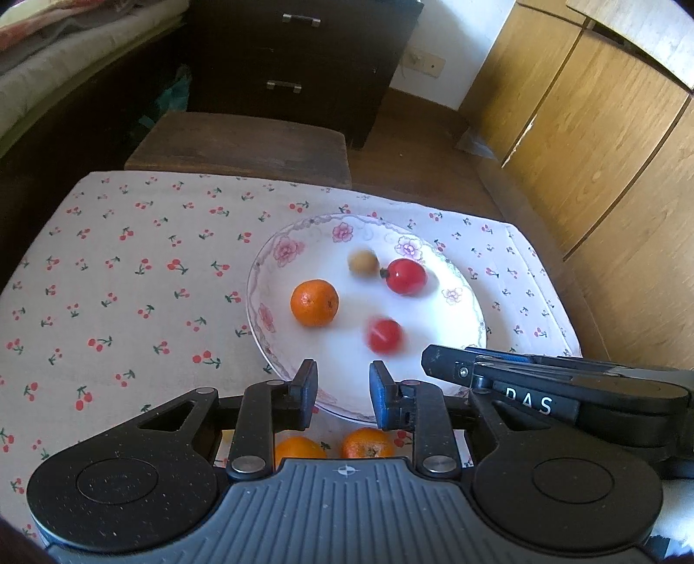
Prompt: What's the extra depth of the small tan fruit at (363,261) beyond the mandarin at (313,303), in inches?
Response: 2.1 in.

Prompt: The smaller red fruit at (385,335) is how far from the camera, in inches?
Response: 9.3 in.

Prompt: Out of the spot at pixel (428,163) and the larger red fruit at (406,277), which one is the farther away?
Response: The spot at pixel (428,163).

Prompt: please estimate depth for the flowered plate at (282,260)
I need it in inches.
Response: 9.9 in.

Prompt: How far from the small tan fruit at (363,261) is the mandarin at (313,303), in inches?
Response: 2.9 in.

Prompt: What is the depth value of the spot at pixel (357,280), in inches?
Response: 10.9 in.

